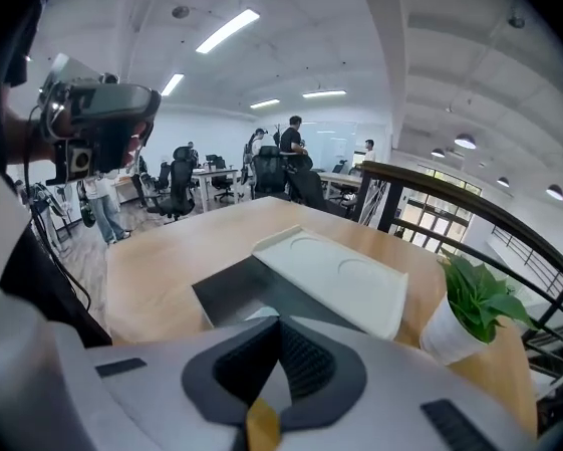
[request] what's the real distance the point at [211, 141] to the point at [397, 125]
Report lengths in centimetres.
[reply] About 562.8 cm
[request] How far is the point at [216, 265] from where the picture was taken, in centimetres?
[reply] About 33.4 cm
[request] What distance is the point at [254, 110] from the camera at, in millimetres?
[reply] About 5521 mm
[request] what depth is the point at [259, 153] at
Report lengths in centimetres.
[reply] About 230.3 cm
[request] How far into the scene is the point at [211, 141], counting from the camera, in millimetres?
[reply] About 4838 mm
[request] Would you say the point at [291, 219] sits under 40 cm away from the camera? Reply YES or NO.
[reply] NO
